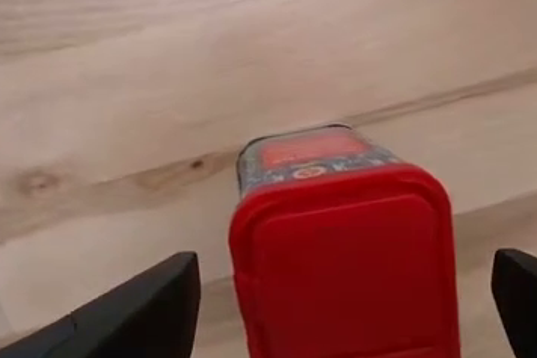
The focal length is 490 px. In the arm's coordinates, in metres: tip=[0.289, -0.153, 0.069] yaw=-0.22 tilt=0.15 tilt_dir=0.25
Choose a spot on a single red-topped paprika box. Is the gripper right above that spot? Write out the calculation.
Single red-topped paprika box: at (340, 296)
Going straight down, the gripper lands at: (339, 274)
Error right in the image ≈ -0.001 m
Error up in the image ≈ -0.002 m
Image right, in the arm's axes = (cos(yaw), sin(yaw)) = (cos(-0.22), sin(-0.22)) = (0.976, -0.218)
Image up, in the arm's axes = (-sin(yaw), cos(yaw)) = (0.218, 0.976)
Move = error right * image right + error up * image up = -0.001 * (0.976, -0.218) + (-0.002) * (0.218, 0.976) = (-0.001, -0.002) m
Goal = tip + move = (0.289, -0.153) + (-0.001, -0.002) = (0.288, -0.155) m
Distance to move = sqrt((-0.001)^2 + (-0.002)^2) = 0.002 m
Lined up (within 0.02 m)? 0.002 < 0.02, so yes
